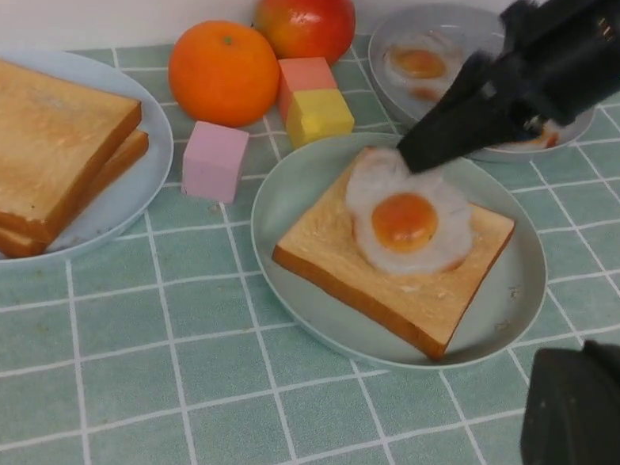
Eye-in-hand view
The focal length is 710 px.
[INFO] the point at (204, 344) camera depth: 408 millimetres.
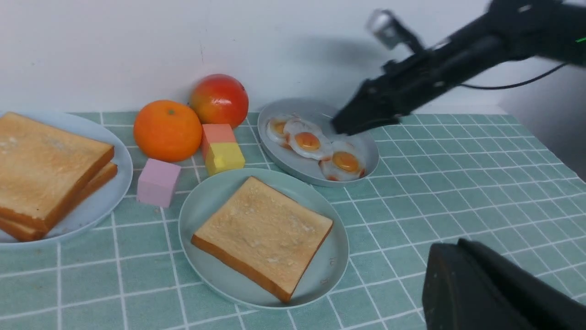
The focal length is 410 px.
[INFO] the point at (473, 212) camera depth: 663 millimetres.
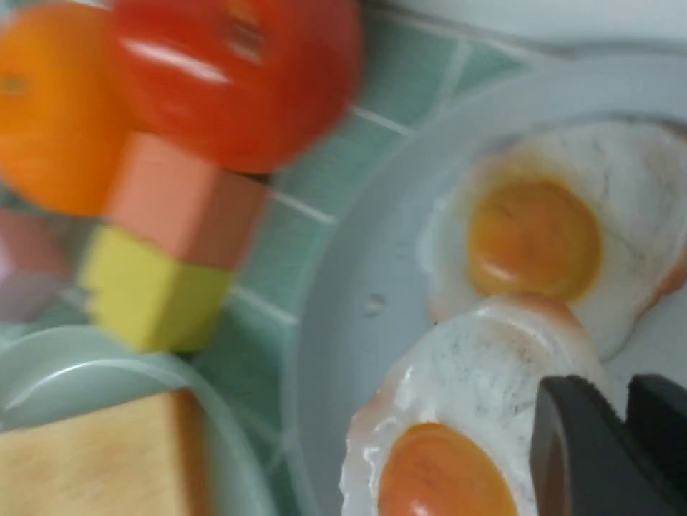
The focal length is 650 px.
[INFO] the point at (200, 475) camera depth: 241 millimetres.
